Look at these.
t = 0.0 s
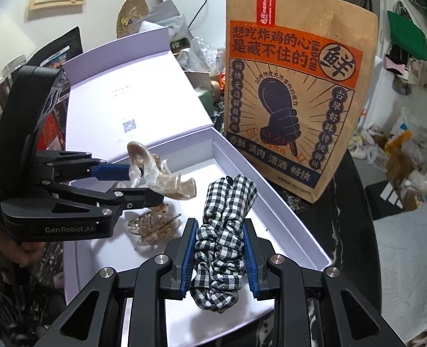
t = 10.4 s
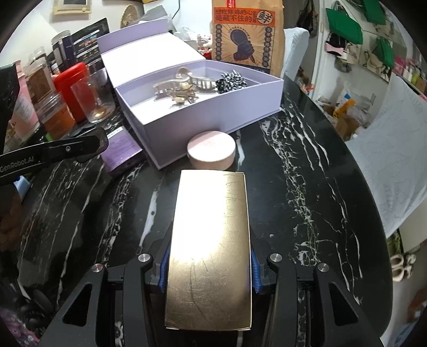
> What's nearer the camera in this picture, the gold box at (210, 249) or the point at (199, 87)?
the gold box at (210, 249)
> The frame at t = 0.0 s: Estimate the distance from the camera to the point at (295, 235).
151 mm
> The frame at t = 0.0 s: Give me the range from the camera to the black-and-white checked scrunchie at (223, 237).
100 mm
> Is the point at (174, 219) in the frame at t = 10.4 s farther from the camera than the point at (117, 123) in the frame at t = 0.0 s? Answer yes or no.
no
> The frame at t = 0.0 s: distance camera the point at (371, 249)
156 mm
